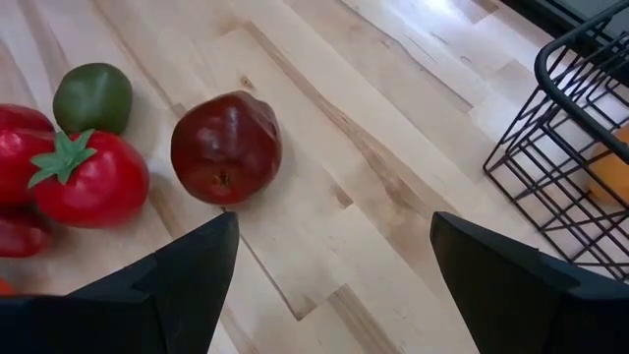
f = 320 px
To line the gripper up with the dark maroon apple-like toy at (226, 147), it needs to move 6.5cm left.
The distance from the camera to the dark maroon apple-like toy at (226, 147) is 20.0cm.
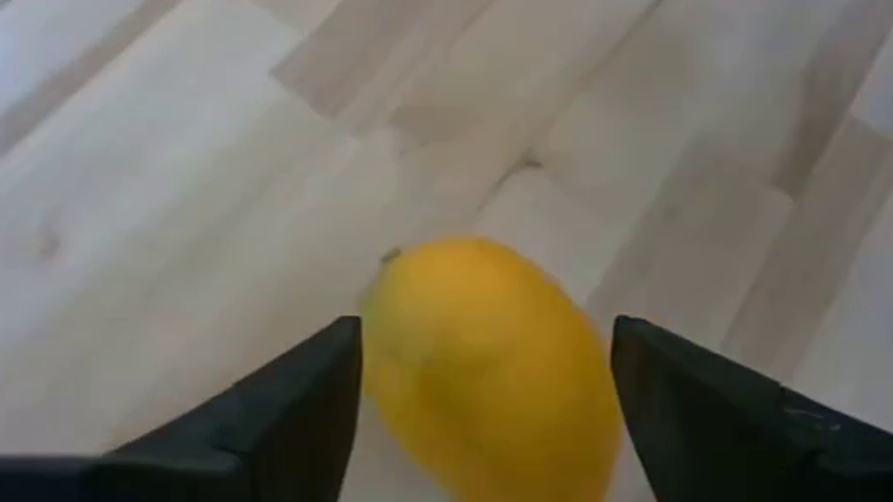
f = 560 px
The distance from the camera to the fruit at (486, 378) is 11.7cm.
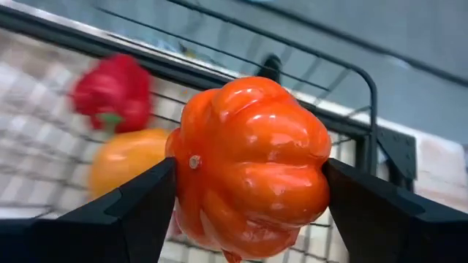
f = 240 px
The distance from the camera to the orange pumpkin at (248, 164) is 8.4cm.
